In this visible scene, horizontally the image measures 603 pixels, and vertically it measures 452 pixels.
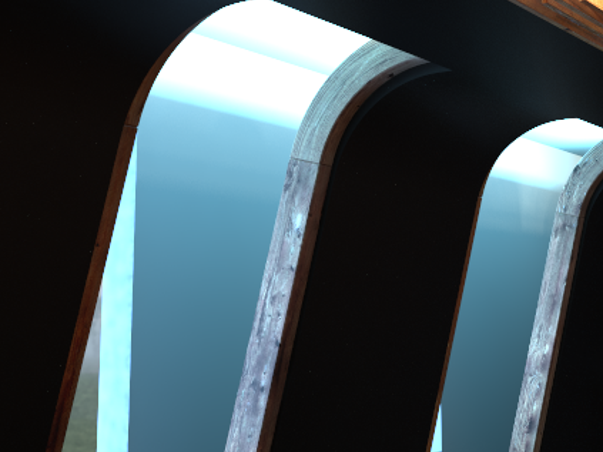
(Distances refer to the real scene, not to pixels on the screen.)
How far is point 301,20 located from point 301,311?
1.71 m

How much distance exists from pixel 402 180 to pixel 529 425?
9.70 feet

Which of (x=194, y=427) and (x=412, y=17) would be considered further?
(x=194, y=427)

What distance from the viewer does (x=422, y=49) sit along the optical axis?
531cm

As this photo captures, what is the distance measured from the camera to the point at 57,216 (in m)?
4.67

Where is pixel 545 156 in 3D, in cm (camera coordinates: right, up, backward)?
(222, 62, -1130)

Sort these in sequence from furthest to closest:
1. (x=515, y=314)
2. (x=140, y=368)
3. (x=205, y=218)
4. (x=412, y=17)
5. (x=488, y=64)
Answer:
1. (x=515, y=314)
2. (x=205, y=218)
3. (x=140, y=368)
4. (x=488, y=64)
5. (x=412, y=17)

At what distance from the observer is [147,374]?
6721 mm

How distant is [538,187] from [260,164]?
421cm

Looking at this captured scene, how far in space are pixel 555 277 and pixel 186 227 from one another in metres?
2.99

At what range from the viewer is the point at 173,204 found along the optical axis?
6.95 m

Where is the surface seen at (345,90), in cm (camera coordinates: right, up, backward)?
(21, 64, -593)

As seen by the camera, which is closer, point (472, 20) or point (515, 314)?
point (472, 20)

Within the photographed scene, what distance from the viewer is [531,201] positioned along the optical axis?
431 inches

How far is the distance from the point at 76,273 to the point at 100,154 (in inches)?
17.3

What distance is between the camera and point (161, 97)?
6.90m

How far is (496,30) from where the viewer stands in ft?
16.4

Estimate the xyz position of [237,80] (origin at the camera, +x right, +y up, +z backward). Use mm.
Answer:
(-380, 862, -7476)

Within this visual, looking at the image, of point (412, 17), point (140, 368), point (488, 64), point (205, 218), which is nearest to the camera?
point (412, 17)

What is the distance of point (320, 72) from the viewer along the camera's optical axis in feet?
26.9

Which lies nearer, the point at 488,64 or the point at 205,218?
the point at 488,64

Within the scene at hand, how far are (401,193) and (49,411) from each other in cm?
239

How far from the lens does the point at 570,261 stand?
344 inches
